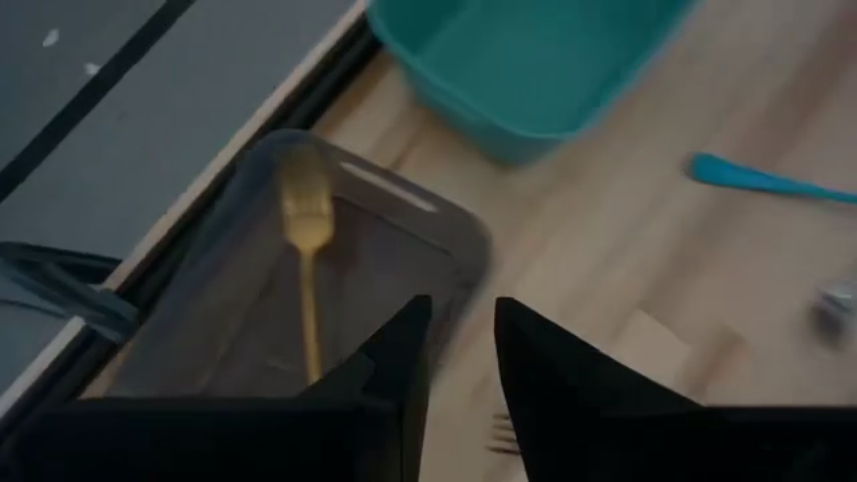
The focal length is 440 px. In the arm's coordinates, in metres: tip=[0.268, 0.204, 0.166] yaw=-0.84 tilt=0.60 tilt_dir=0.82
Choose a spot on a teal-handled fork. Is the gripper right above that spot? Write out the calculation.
Teal-handled fork: at (713, 169)
Spot straight below the gripper: (464, 342)
Offset right in the picture ≈ 0.171 m
Offset up in the picture ≈ 0.114 m
Picture right, in the arm's axes = (cos(yaw), sin(yaw)) = (cos(-0.84), sin(-0.84)) = (0.667, -0.745)
Picture up, in the arm's axes = (-sin(yaw), cos(yaw)) = (0.745, 0.667)
Move = offset right × picture right + offset up × picture up = 0.171 × (0.667, -0.745) + 0.114 × (0.745, 0.667) = (0.199, -0.051) m
Target = tip + move = (0.268, 0.204) + (0.199, -0.051) = (0.467, 0.153) m
Length of the move = √(0.199² + (-0.051)²) = 0.205 m
Lined up (within 0.02 m)? 0.205 ≥ 0.02, so no
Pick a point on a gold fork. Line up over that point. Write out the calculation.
Gold fork: at (304, 194)
Spot straight below the gripper: (464, 342)
Offset right in the picture ≈ -0.088 m
Offset up in the picture ≈ 0.077 m
Picture right, in the arm's axes = (cos(yaw), sin(yaw)) = (cos(-0.84), sin(-0.84)) = (0.667, -0.745)
Picture up, in the arm's axes = (-sin(yaw), cos(yaw)) = (0.745, 0.667)
Move = offset right × picture right + offset up × picture up = -0.088 × (0.667, -0.745) + 0.077 × (0.745, 0.667) = (-0.001, 0.117) m
Target = tip + move = (0.268, 0.204) + (-0.001, 0.117) = (0.267, 0.321) m
Length of the move = √((-0.001)² + 0.117²) = 0.117 m
Lined up already (within 0.02 m)? 0.117 ≥ 0.02, so no
